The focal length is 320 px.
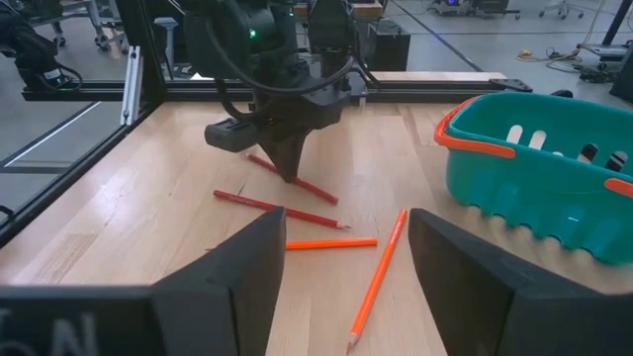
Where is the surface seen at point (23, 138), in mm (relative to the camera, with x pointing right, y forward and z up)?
(-2075, 2260, 266)

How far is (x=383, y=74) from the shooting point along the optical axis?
734 millimetres

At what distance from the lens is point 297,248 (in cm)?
32.7

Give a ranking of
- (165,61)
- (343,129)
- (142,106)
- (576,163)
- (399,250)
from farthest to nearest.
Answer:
(165,61) → (142,106) → (343,129) → (399,250) → (576,163)

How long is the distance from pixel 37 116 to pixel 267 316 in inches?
133.24

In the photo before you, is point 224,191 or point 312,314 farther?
point 224,191

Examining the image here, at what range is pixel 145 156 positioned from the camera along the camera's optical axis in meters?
0.482

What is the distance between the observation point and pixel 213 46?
0.265 m

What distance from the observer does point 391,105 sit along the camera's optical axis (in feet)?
2.046

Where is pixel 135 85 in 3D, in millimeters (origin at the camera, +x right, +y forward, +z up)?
(-333, 587, 167)

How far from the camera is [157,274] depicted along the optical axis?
304 mm

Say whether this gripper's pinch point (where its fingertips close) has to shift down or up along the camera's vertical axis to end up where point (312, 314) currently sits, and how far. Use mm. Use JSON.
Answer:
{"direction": "down", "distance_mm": 97}

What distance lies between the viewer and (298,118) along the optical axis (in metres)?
0.344

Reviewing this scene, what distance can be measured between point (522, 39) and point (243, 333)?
16.529 ft

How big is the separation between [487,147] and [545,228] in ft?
0.351

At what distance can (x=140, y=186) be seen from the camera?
0.420 meters

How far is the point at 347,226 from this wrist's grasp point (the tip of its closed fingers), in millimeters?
244

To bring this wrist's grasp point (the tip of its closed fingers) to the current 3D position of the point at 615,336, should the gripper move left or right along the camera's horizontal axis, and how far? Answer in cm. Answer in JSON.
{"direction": "right", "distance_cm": 2.8}

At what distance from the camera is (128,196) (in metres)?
0.403

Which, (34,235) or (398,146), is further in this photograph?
(398,146)

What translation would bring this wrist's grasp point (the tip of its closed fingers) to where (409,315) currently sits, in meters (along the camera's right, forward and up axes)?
(0.066, 0.157, -0.097)

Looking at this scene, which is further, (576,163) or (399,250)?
(399,250)

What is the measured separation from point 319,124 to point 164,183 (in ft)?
0.755

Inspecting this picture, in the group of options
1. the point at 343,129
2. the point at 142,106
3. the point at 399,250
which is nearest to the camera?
the point at 399,250

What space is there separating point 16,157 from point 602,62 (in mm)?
4609

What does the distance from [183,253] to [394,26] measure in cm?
265.8

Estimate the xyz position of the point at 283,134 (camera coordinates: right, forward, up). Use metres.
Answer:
(-0.037, 0.362, 0.047)
